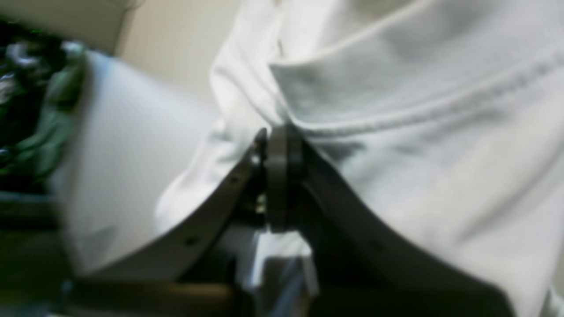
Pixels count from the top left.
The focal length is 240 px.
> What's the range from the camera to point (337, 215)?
~2.7 inches
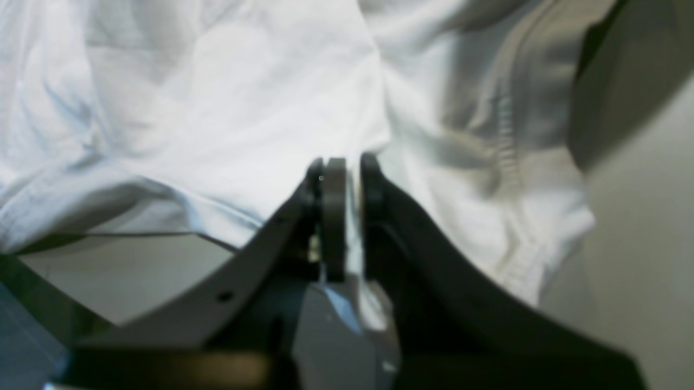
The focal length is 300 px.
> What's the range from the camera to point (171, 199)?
~7.6 inches
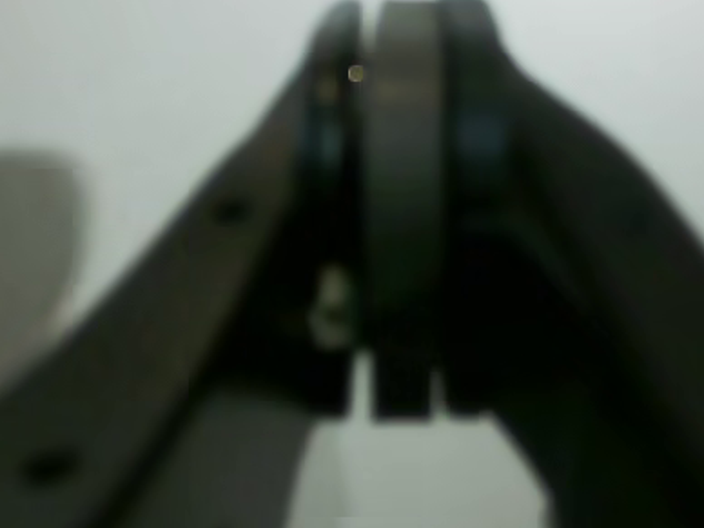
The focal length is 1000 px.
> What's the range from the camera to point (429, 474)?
~8.2 inches
